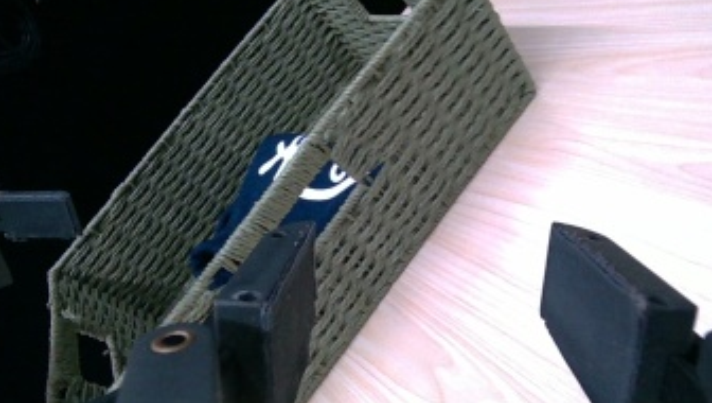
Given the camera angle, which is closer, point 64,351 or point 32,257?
point 64,351

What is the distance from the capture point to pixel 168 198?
19.13 inches

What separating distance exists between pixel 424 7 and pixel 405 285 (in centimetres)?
18.3

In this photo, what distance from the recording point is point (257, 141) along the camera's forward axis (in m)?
0.516

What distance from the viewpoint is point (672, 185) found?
0.243m

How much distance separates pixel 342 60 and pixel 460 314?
14.06 inches

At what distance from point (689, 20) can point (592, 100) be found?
8.0cm

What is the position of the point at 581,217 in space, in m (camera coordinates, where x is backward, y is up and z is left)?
(-0.267, -0.009, -0.135)

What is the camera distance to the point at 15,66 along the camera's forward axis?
0.862 meters

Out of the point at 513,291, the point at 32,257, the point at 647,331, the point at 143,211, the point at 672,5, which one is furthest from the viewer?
the point at 32,257

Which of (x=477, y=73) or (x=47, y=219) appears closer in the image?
(x=47, y=219)

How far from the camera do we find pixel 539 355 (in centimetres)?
23.8

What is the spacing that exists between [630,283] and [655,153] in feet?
0.776

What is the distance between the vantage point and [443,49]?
0.979 feet

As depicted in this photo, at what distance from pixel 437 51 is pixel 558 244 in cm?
22.9

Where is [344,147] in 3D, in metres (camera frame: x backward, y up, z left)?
(-0.281, 0.032, 0.006)

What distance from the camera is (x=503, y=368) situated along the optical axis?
24.6cm

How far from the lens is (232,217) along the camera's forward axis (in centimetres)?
44.7

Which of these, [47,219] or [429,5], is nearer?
[47,219]

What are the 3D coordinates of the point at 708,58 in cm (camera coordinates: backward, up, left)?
(-27.3, 8.9, -21.9)

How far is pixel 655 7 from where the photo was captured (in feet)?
1.063

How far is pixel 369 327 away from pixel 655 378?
0.268 metres

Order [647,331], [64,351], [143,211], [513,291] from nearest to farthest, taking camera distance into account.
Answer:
[647,331] → [513,291] → [64,351] → [143,211]
